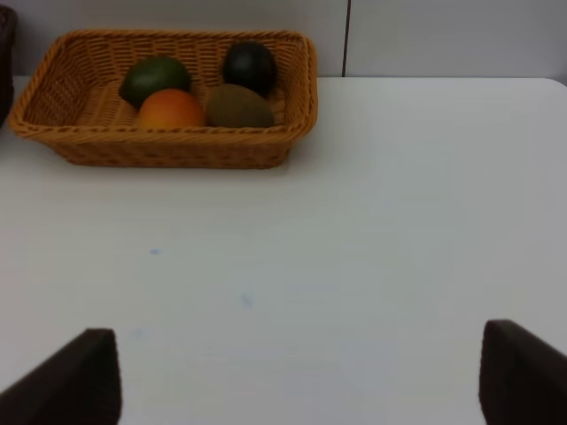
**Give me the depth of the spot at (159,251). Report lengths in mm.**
436 mm

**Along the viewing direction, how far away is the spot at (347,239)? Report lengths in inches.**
17.4 in

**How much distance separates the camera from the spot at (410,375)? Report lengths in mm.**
357 mm

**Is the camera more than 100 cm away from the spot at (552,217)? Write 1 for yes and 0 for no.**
0

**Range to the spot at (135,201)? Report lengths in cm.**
47.6 cm

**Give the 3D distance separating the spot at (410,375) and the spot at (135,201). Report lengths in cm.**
27.3 cm

